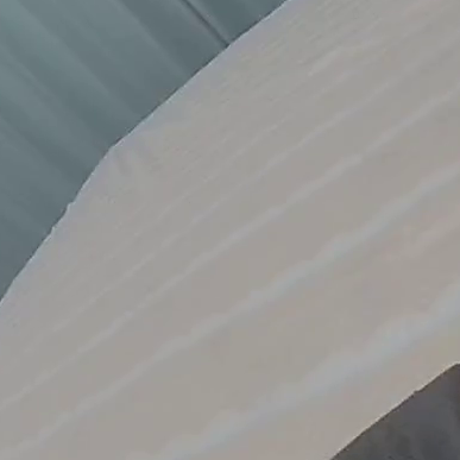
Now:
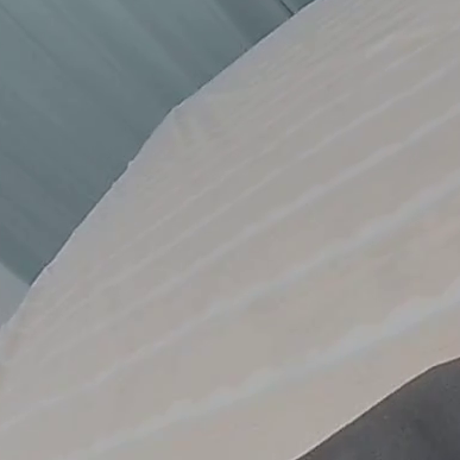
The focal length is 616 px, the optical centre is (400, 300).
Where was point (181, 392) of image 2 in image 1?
[136, 445]
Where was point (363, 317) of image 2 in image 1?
[340, 345]
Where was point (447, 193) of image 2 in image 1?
[422, 199]
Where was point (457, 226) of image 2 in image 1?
[438, 234]
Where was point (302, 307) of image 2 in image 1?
[267, 339]
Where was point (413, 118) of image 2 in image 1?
[371, 127]
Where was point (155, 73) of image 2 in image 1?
[91, 114]
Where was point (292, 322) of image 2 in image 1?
[257, 357]
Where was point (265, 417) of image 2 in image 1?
out of view
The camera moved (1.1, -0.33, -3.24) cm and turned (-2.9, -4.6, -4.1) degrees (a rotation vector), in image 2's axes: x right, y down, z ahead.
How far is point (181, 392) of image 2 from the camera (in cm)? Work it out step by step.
Same point in image 1: (136, 445)
Lens distortion: too large to triangulate
Estimated depth ≈ 31.9 cm
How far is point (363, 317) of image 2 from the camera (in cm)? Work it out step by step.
Same point in image 1: (340, 345)
Lens distortion: small
With the camera's turn undone = (340, 345) rotated by (2.9, 4.6, 4.1) degrees = (388, 311)
Parallax in x = 388 - 363 = 25 px
Pixels from centre = 388 - 400 = -12 px
Depth = (focal length × move right - pixels from centre × move ahead) / parallax = (616 × 1.1 - (-12) × (-3.24)) / 25 = (677.6 - 38.88) / 25 = 638.72 / 25 = 25.5 cm
